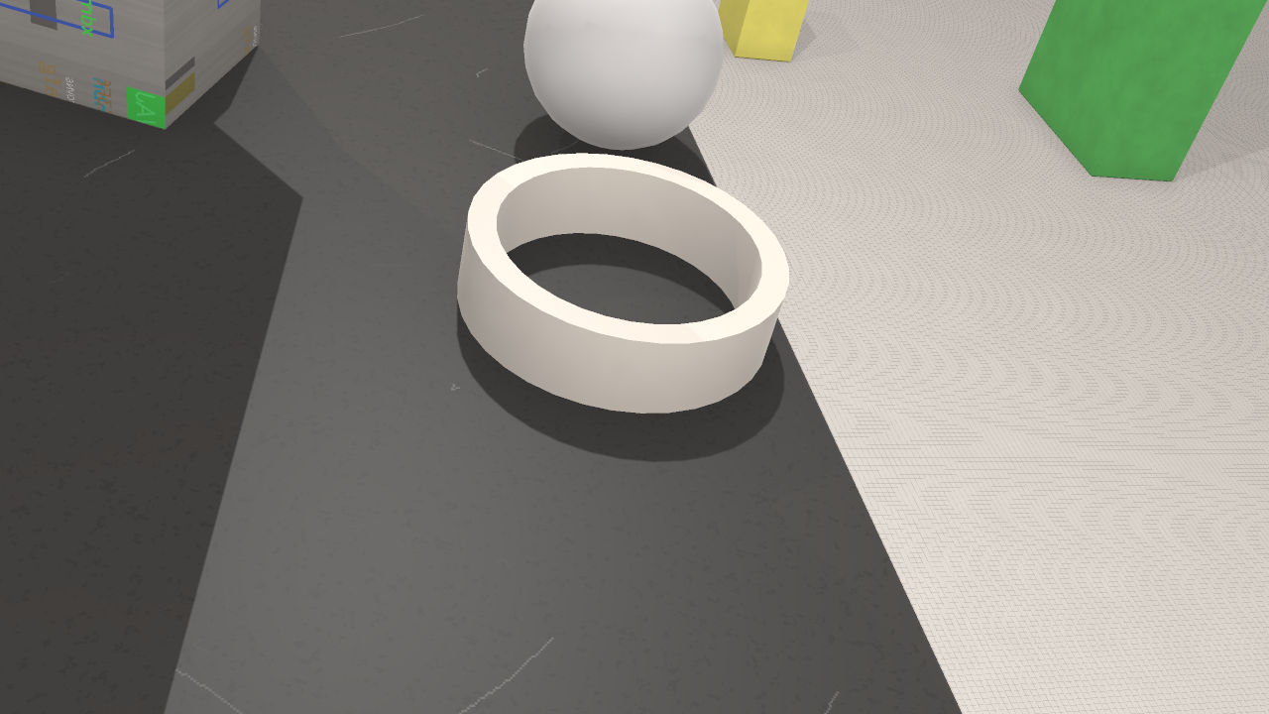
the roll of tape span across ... 8.7 cm
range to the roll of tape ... 34.4 cm
